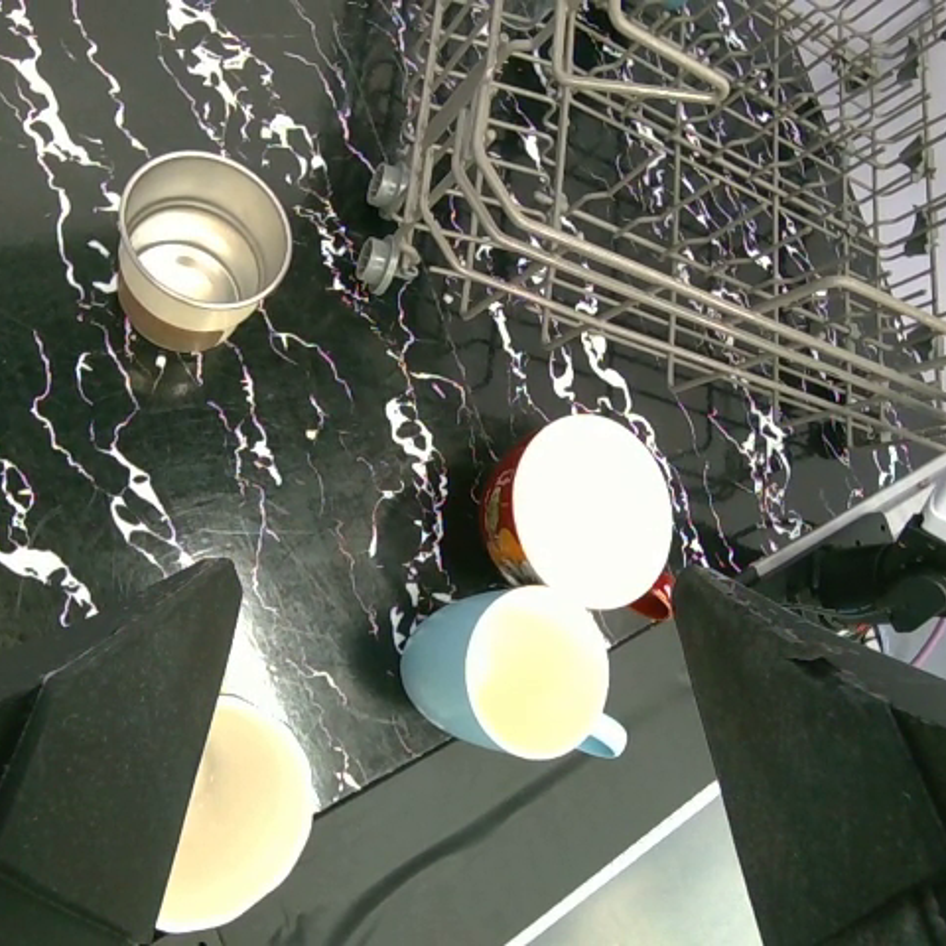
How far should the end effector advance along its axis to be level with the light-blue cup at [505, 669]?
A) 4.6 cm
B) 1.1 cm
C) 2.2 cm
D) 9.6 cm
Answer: D)
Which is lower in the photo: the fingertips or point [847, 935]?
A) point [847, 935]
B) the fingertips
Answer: A)
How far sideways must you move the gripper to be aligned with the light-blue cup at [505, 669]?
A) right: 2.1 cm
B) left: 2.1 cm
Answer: A)
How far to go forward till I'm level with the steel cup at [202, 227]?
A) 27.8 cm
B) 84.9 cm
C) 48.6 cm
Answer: A)
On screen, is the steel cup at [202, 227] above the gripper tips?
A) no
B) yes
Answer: B)
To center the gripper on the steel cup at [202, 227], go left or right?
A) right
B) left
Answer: B)
